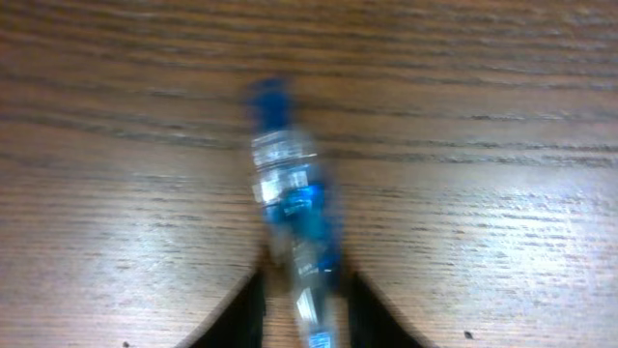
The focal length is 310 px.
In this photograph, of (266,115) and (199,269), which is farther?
(199,269)

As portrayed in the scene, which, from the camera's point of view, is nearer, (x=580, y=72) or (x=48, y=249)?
(x=580, y=72)

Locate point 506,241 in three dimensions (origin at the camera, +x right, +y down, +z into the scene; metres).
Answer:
(0.057, 0.019, 0.090)

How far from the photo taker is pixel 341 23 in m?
0.07

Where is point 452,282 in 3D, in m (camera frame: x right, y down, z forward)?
(0.044, 0.033, 0.097)

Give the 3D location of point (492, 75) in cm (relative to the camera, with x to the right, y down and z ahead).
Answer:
(4.2, -2.3, 7.1)

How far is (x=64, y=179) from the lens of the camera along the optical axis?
8.2 cm

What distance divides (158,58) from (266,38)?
25mm

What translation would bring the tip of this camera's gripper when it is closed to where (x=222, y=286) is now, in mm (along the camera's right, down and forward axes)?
(-27, 1, 3)

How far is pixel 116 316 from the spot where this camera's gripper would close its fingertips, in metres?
0.07

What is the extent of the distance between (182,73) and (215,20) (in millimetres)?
14

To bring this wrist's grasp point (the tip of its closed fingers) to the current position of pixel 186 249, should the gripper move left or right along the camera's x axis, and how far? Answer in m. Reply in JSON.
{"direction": "left", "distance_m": 0.035}

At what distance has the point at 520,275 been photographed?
96 mm

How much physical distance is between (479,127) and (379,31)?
0.03 metres

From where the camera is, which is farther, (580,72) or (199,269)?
(199,269)

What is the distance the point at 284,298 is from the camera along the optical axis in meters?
0.10

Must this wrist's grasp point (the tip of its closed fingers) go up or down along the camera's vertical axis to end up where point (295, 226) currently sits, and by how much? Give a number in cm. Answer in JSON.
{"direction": "up", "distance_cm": 2.0}

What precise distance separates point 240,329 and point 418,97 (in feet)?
0.21

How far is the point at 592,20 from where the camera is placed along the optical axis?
0.217ft

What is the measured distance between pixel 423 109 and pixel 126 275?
0.322ft

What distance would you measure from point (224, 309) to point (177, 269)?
0.03m

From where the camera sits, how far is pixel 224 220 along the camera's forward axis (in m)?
0.09

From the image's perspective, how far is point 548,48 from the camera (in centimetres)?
6.8

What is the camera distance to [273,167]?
8.0 centimetres

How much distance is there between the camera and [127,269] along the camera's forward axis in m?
0.10
